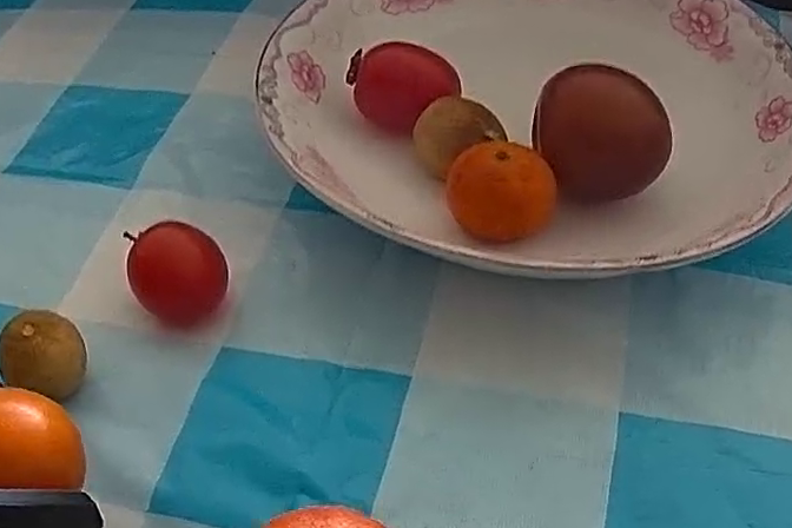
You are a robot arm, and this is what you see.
Operator: If the dull olive-brown fruit at [454, 123] started tipping sideways toward the glossy red fruit at [179, 266], which side of the dull olive-brown fruit at [454, 123], left or right as the camera sees it, would need a brace?
Robot: Left.
Operator: Suppose an object were set at the exact midpoint of the glossy red fruit at [179, 266] and the dull olive-brown fruit at [454, 123]. Would it show up right of the glossy red fruit at [179, 266] in the image?
Robot: Yes.
